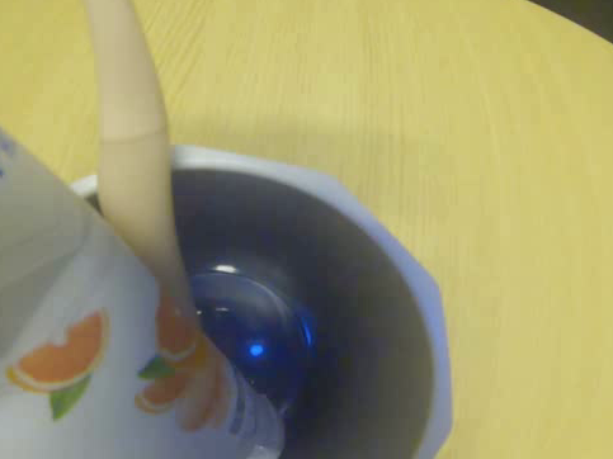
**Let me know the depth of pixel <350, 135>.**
It's 20.7 centimeters away.

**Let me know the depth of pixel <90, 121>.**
It's 18.9 centimeters away.

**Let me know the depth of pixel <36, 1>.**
It's 22.3 centimeters away.

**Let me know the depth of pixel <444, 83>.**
It's 23.1 centimeters away.

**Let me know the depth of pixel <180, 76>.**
It's 20.9 centimeters away.

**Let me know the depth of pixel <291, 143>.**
It's 20.0 centimeters away.

